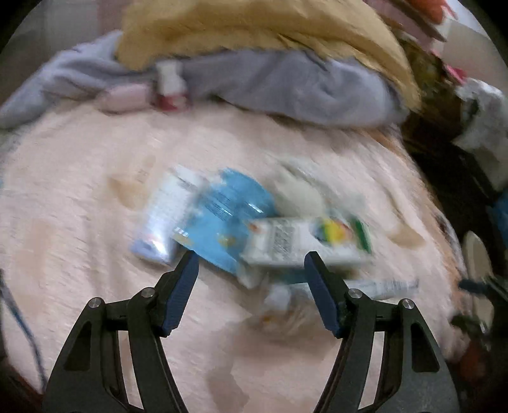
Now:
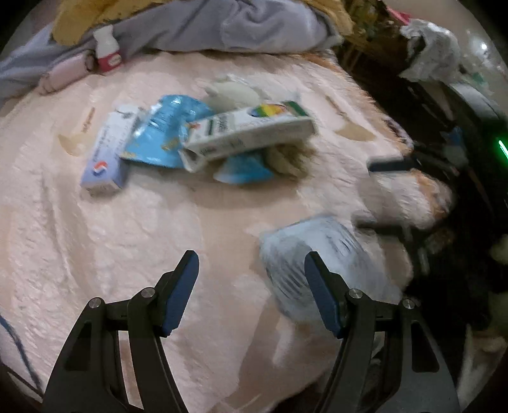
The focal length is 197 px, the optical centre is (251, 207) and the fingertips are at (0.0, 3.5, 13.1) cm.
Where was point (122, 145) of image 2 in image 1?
[178, 224]
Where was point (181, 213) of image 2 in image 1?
[229, 315]
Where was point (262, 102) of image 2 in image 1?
[327, 216]
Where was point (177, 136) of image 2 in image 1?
[236, 235]
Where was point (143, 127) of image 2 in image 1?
[202, 206]
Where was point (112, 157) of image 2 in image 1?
[166, 234]
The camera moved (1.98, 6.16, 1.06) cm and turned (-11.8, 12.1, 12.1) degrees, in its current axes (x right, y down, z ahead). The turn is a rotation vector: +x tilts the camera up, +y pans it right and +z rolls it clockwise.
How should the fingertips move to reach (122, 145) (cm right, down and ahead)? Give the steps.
Same point in image 1: (178, 224)
Lens distortion: too large to triangulate
Depth ~ 16.0 cm
Right of the camera ~ -13.0 cm
Down from the camera ~ -6.2 cm
From the fingertips = (right, down, depth) - fingertips = (-13.0, -6.2, 16.0) - (0.0, 3.5, 13.1) = (-13.0, -9.7, 2.9) cm
Would closing now pinch that exact spot? no
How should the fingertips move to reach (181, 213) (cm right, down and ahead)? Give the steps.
Same point in image 1: (229, 315)
Lens distortion: too large to triangulate
Depth ~ 15.6 cm
Right of the camera ~ -5.8 cm
Down from the camera ~ 0.5 cm
From the fingertips = (right, down, depth) - fingertips = (-5.8, 0.5, 15.6) - (0.0, 3.5, 13.1) = (-5.8, -3.0, 2.5) cm
Would closing now pinch that exact spot? no
